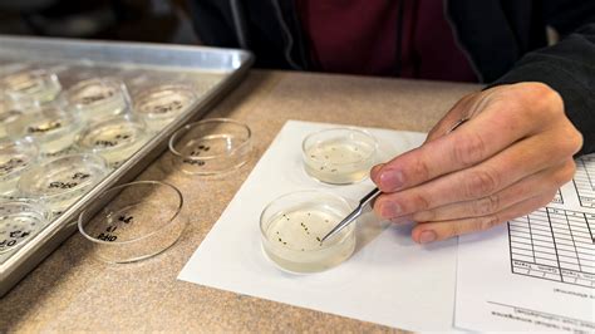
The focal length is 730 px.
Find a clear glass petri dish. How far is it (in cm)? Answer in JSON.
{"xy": [134, 221], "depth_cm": 45.5}
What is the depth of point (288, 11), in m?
0.637
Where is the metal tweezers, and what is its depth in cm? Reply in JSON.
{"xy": [372, 197], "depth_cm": 42.3}
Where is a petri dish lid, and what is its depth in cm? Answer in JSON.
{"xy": [63, 176], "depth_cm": 49.4}
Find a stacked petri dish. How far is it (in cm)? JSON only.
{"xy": [306, 231], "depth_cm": 42.7}
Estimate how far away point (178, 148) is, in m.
0.526
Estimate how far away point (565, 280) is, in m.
0.388
